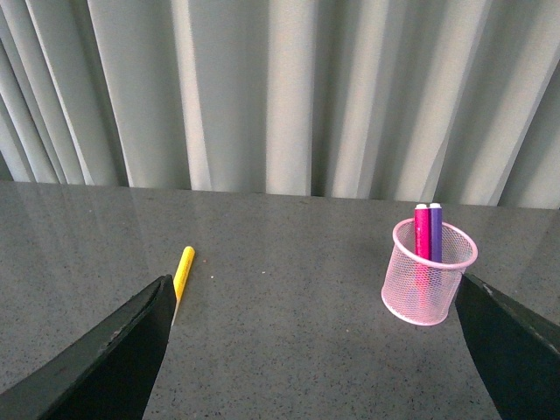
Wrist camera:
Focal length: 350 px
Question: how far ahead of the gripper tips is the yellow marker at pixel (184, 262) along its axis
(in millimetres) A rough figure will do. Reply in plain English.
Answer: That'd be 298 millimeters.

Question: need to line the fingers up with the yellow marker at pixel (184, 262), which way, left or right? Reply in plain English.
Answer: Confirmed: left.

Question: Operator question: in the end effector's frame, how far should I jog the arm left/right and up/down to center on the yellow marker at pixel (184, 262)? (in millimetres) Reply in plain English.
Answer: The gripper should go 137 millimeters left and 222 millimeters down.

